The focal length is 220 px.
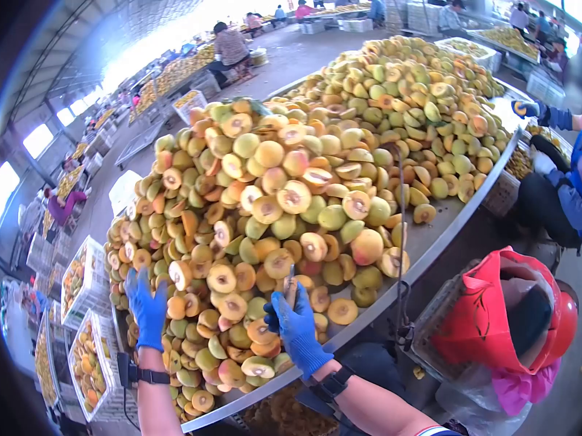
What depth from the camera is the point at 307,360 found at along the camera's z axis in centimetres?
29.9

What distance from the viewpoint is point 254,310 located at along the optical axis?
1.515 ft

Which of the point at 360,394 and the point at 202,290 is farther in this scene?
the point at 202,290

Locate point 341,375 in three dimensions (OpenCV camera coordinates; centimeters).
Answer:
(6.8, 24.5, 27.6)

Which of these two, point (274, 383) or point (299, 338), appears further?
point (274, 383)

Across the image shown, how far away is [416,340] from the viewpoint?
46.7cm

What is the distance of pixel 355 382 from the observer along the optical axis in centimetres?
26.8

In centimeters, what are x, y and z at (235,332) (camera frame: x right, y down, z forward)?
(-13.2, 25.4, 44.7)

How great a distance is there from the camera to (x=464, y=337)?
0.323 meters

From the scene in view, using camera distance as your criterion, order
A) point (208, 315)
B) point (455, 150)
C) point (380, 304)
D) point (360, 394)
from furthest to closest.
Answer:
point (455, 150)
point (208, 315)
point (380, 304)
point (360, 394)

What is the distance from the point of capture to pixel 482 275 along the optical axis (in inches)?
12.87

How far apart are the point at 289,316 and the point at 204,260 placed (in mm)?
282

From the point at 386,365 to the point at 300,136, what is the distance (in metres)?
0.503

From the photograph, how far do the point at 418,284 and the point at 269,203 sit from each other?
68.1 cm

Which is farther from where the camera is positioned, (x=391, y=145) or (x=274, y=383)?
(x=391, y=145)

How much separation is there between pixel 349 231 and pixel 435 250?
0.672 feet

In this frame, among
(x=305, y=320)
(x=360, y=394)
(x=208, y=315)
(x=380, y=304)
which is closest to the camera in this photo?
(x=360, y=394)

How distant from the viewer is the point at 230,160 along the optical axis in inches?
19.40

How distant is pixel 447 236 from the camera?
0.419 metres

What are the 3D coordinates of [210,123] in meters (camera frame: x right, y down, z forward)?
(-0.224, -0.251, 0.540)

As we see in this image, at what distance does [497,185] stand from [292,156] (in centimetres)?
97.0

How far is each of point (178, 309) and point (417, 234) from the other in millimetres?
650

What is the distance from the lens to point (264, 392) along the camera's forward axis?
0.363 meters
